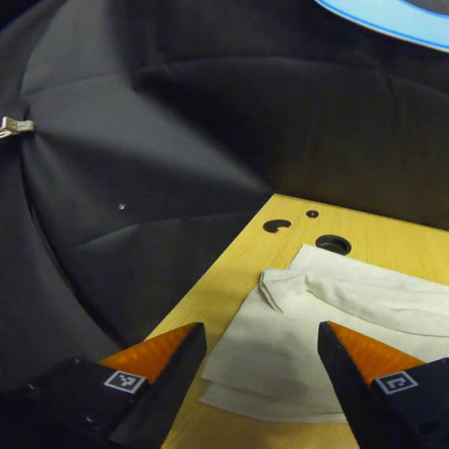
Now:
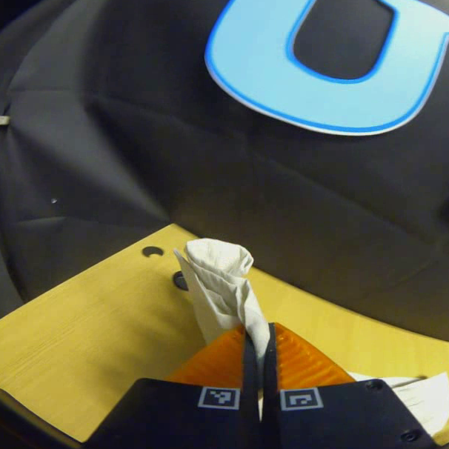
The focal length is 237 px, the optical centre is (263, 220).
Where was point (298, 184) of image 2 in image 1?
[440, 108]
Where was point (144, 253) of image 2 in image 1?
[268, 229]
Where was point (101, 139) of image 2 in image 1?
[168, 112]
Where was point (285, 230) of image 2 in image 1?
[431, 161]
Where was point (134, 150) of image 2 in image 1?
[223, 111]
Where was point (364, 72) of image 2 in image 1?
out of view
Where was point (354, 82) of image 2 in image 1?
out of view
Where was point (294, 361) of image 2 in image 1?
on the gripper
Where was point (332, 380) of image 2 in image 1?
on the gripper
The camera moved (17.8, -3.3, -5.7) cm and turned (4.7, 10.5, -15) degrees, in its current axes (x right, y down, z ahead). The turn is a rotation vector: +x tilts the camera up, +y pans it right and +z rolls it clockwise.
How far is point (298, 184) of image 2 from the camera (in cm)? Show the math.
Same point in image 1: (440, 108)
Lens distortion: too large to triangulate
Depth ≈ 33.0 cm
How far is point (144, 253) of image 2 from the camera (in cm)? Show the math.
Same point in image 1: (268, 229)
Lens distortion: too large to triangulate
Depth ≈ 42.3 cm
